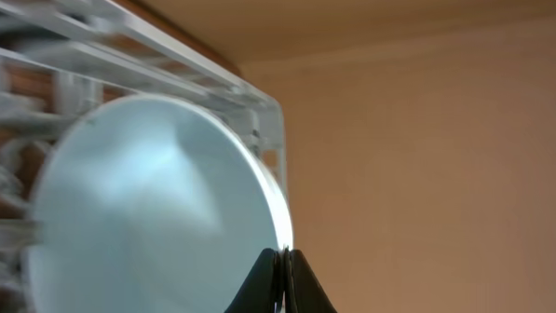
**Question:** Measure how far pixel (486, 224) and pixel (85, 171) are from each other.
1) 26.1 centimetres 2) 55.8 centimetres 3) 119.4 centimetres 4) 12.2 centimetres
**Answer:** 2

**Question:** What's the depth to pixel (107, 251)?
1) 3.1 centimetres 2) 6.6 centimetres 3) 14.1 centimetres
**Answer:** 3

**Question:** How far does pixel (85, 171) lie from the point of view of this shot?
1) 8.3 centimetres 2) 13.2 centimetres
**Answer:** 2

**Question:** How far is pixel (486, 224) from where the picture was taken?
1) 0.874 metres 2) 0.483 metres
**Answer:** 2

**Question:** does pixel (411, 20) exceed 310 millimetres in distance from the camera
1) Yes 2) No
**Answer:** 1

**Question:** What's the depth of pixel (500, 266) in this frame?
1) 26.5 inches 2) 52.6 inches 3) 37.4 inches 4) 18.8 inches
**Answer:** 4

